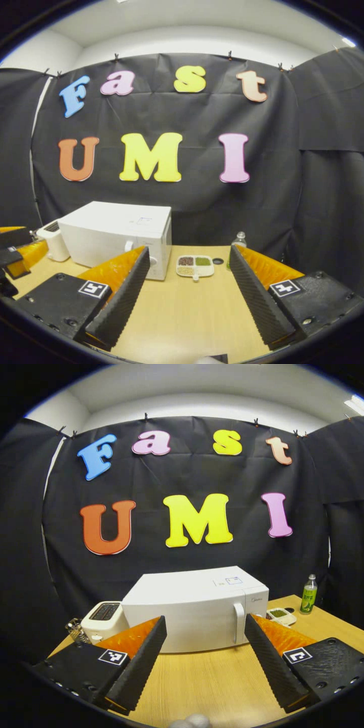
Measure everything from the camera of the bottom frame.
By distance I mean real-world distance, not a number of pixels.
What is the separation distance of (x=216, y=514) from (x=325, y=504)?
724 mm

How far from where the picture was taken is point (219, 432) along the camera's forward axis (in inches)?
29.15

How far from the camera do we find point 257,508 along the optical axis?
2.573 feet

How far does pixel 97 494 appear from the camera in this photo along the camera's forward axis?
0.730m

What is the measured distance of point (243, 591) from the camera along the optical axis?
37.7 cm

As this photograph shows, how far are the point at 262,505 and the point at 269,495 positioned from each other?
0.084m

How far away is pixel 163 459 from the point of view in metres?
0.752

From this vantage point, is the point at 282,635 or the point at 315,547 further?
the point at 315,547

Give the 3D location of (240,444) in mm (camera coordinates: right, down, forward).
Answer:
(322, -710, 757)

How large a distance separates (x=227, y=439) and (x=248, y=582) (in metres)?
0.918

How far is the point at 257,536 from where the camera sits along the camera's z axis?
78.3 centimetres

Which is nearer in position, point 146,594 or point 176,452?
point 146,594

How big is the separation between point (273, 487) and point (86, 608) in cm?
132.9

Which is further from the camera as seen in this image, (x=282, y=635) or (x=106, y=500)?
(x=106, y=500)

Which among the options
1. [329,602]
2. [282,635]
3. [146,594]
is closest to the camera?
[282,635]

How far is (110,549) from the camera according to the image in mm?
746

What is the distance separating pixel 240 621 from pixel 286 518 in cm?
72.3

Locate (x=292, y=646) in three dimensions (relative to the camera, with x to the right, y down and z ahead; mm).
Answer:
(64, 72, 63)

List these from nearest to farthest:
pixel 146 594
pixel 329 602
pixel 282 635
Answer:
pixel 282 635 < pixel 146 594 < pixel 329 602

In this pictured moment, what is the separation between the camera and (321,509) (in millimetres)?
692

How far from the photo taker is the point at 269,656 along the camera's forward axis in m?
0.065

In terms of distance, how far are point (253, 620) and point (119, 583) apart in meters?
0.753

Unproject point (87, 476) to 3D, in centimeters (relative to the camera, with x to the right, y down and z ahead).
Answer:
(-54.7, -43.0, 71.6)
